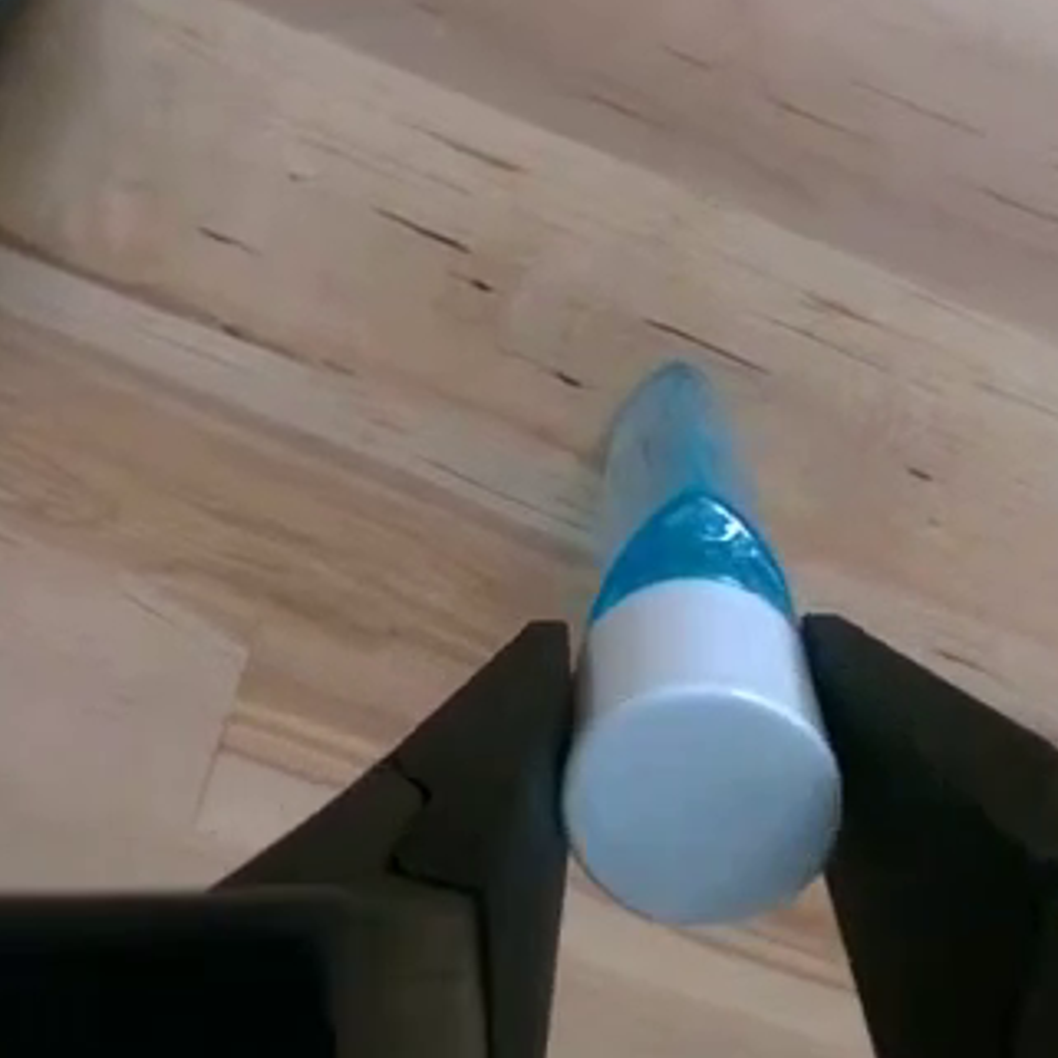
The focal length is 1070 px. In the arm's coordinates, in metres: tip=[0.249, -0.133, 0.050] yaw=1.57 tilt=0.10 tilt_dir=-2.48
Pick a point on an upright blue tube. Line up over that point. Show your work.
Upright blue tube: at (680, 667)
Going straight down, the gripper lands at: (698, 655)
Gap right in the picture ≈ -0.003 m
Gap up in the picture ≈ 0.011 m
Picture right, in the arm's axes = (cos(yaw), sin(yaw)) = (cos(1.57), sin(1.57)) = (0.001, 1.000)
Picture up, in the arm's axes = (-sin(yaw), cos(yaw)) = (-1.000, 0.001)
Move = gap right * picture right + gap up * picture up = -0.003 * (0.001, 1.000) + 0.011 * (-1.000, 0.001) = (-0.011, -0.003) m
Goal = tip + move = (0.249, -0.133) + (-0.011, -0.003) = (0.238, -0.136) m
Length of the move = sqrt((-0.011)^2 + (-0.003)^2) = 0.011 m
Lined up to begin with (within 0.02 m)? 0.011 < 0.02, so yes
